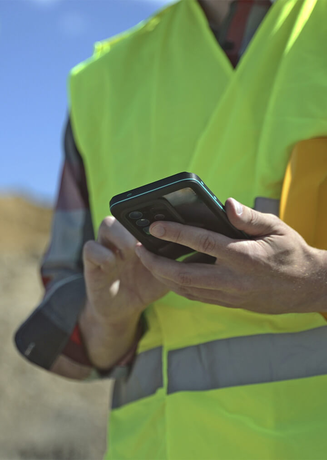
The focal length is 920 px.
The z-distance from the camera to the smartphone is 0.924 m.
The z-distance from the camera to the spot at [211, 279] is 0.932 m.
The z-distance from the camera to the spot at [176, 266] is 0.947 m.
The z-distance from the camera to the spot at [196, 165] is 1.063 m.
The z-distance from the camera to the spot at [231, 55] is 1.114 m.
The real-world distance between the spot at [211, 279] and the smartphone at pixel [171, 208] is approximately 0.083 m.
